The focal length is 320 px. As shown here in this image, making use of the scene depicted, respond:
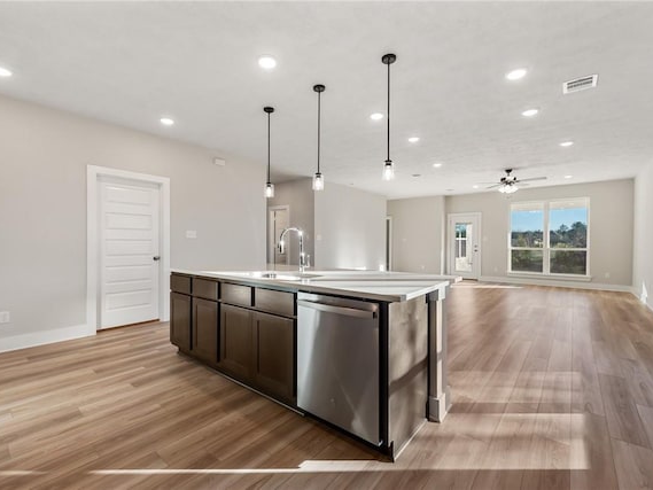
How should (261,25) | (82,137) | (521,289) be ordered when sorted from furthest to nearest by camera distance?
(521,289) > (82,137) > (261,25)

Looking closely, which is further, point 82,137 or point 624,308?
point 624,308

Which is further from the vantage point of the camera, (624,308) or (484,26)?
(624,308)

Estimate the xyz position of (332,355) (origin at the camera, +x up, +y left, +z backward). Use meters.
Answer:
(-0.65, -0.03, -1.88)

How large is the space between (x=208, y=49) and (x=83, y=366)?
2998 millimetres

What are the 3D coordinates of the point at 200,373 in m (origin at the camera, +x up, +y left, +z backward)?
(-1.14, 1.12, -2.80)

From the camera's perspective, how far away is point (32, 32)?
7.43 ft

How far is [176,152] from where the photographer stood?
465 cm

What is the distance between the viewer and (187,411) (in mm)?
2184

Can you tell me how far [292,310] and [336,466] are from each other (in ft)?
2.93

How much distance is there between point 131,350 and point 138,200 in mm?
2052

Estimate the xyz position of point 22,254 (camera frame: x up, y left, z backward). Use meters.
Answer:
(-0.10, 3.26, -3.34)

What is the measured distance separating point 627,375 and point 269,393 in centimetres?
304

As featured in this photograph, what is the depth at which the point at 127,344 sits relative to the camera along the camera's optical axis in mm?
3513

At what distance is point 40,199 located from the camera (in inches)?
136

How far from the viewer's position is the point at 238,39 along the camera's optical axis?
7.71ft

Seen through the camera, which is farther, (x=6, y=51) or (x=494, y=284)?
(x=494, y=284)

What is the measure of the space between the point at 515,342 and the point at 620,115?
9.44ft

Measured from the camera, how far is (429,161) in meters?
5.91

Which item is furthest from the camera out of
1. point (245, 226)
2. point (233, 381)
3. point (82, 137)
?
point (245, 226)

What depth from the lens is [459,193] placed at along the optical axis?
32.2 ft

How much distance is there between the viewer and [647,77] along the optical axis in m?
2.94

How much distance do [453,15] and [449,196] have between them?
8.81 meters
